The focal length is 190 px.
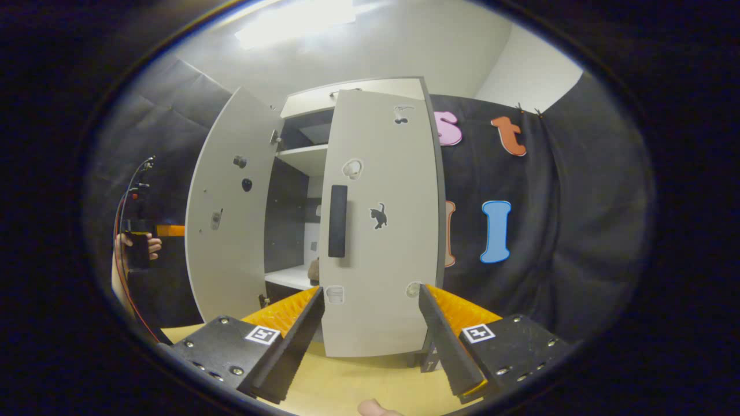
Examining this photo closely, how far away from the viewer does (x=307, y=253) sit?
2.403ft

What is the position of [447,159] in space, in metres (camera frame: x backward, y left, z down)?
(-0.733, -0.336, -0.268)

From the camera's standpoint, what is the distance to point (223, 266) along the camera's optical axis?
0.312 m

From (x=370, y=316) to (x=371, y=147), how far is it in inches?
16.74

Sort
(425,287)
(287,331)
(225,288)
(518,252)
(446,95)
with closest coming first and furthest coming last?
1. (287,331)
2. (425,287)
3. (225,288)
4. (518,252)
5. (446,95)

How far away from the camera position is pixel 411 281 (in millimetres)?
363

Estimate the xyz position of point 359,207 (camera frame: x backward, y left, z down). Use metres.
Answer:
(-0.366, 0.024, -0.013)

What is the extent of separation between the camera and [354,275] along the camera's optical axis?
0.354 meters

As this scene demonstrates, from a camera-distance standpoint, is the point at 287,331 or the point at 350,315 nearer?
the point at 287,331

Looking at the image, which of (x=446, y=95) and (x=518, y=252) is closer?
(x=518, y=252)

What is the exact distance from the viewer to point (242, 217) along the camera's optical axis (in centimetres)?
39.7

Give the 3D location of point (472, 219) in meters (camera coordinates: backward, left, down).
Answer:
(-0.699, -0.426, 0.034)

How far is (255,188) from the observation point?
0.445 m

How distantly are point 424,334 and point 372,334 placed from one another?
0.129 metres

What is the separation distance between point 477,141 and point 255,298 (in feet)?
3.642

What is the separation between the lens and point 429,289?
134mm

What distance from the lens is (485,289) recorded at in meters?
0.662

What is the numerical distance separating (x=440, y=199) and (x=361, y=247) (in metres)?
0.207

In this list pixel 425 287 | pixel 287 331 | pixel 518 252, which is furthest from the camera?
pixel 518 252

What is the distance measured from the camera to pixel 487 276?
66.7cm

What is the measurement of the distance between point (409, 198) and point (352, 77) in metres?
1.733

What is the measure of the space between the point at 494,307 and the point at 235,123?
1.275 meters

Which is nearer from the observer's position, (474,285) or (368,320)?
(368,320)
